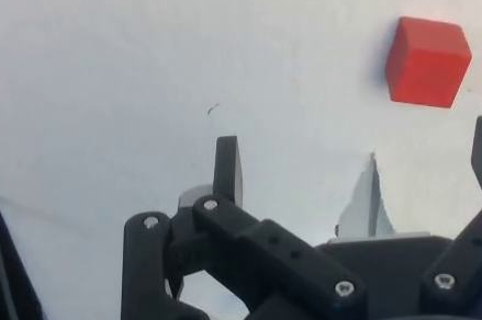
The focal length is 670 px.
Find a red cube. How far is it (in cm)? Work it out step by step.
Location: (429, 57)
Edge pixels: (421, 104), (435, 21)
Apparent span = √((435 − 421)² + (104 − 21)²) = 84 px
Actual span ≈ 6.6 cm
Depth = focal length × actual span / apparent span = 670 × 6.6 / 84 = 52.6 cm
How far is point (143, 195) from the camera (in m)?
0.67
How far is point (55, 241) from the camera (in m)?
0.72
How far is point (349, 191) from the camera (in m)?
0.66
